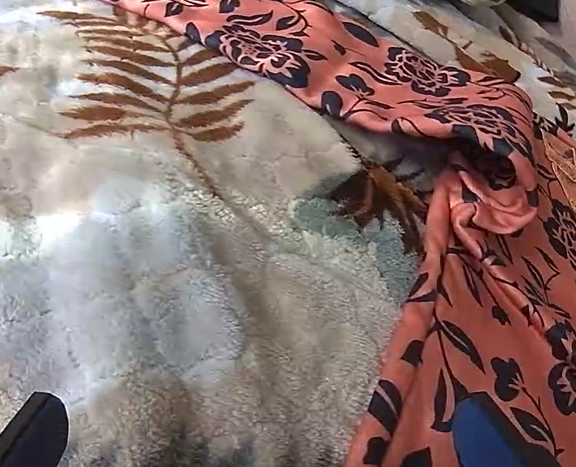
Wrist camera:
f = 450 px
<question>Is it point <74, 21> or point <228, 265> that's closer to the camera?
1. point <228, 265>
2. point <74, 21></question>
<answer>1.</answer>
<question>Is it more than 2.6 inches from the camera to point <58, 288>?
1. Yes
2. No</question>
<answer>1.</answer>
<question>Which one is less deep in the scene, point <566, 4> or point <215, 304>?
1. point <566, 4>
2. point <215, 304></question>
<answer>2.</answer>
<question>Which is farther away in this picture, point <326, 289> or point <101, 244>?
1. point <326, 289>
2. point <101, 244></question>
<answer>1.</answer>
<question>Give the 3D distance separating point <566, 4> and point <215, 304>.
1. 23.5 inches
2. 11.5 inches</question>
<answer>1.</answer>
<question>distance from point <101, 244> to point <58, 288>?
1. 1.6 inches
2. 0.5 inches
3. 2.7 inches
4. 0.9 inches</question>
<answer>4.</answer>
